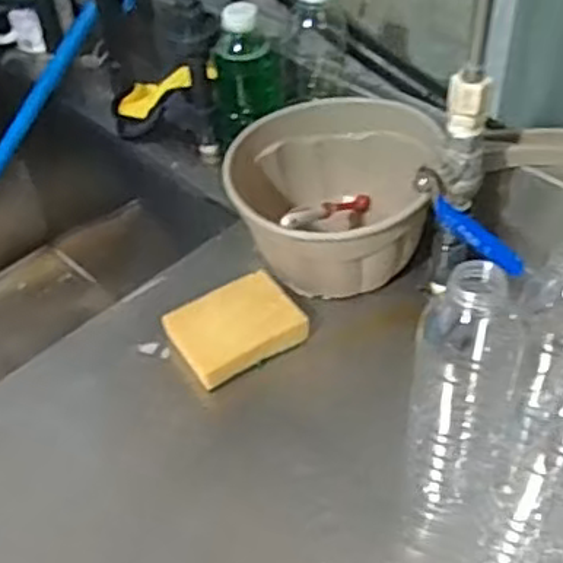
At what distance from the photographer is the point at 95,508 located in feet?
1.973

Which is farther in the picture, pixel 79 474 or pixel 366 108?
pixel 366 108

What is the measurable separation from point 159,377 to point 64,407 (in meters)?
0.081

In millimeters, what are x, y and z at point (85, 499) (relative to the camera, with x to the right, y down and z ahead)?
(-149, 165, 606)

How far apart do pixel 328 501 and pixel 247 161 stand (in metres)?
0.304

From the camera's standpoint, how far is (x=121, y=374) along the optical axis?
68.0cm

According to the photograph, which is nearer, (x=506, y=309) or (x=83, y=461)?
(x=506, y=309)

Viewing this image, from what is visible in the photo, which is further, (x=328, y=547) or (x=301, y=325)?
(x=301, y=325)

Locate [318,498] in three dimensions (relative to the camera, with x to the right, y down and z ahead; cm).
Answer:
(2.7, 15.8, 59.2)

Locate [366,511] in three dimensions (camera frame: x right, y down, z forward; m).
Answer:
(0.061, 0.164, 0.580)

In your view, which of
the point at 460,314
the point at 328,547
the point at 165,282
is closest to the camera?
the point at 460,314

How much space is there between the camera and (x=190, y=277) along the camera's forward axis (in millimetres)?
743

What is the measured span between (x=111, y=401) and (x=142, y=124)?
1.238 feet

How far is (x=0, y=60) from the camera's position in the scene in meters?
1.098

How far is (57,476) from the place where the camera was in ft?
2.031

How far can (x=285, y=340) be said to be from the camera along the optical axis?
26.65 inches

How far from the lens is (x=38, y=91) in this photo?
998 millimetres

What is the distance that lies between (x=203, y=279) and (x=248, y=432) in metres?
0.171

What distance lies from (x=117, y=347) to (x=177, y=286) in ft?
0.268

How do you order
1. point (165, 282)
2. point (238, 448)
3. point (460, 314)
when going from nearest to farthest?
1. point (460, 314)
2. point (238, 448)
3. point (165, 282)

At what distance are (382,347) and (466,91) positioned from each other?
210 mm

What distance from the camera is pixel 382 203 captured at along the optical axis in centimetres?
79.6

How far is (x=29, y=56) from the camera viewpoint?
1101 millimetres
